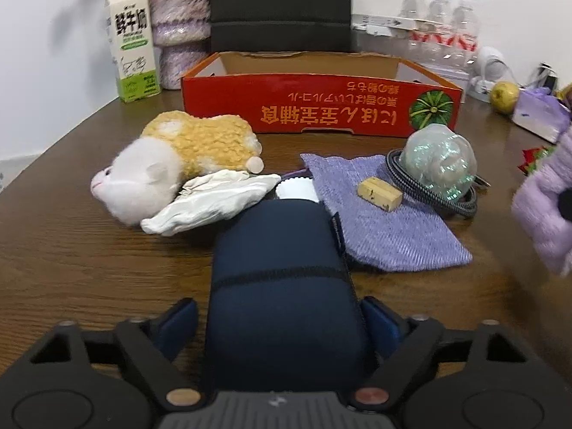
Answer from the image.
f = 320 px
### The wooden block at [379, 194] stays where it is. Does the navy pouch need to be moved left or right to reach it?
Right.

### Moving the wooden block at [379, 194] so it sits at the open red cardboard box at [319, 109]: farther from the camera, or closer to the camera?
Farther.

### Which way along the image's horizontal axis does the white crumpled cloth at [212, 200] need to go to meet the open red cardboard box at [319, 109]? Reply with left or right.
Right.

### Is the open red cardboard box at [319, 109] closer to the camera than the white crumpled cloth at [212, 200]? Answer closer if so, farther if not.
Farther.

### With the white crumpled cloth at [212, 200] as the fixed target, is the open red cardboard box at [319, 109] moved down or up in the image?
Down.

